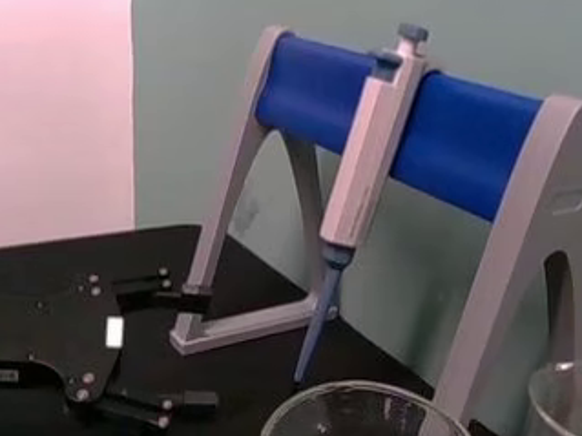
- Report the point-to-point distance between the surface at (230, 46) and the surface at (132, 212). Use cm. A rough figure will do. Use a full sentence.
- The distance separating the surface at (230, 46) and the surface at (132, 212) is roughly 44 centimetres.
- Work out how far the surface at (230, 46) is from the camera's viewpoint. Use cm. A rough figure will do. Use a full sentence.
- The surface at (230, 46) lies at roughly 83 centimetres from the camera.
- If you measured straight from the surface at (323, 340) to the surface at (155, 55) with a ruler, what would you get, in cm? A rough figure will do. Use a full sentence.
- Measured point to point, the surface at (323, 340) and the surface at (155, 55) are 54 centimetres apart.
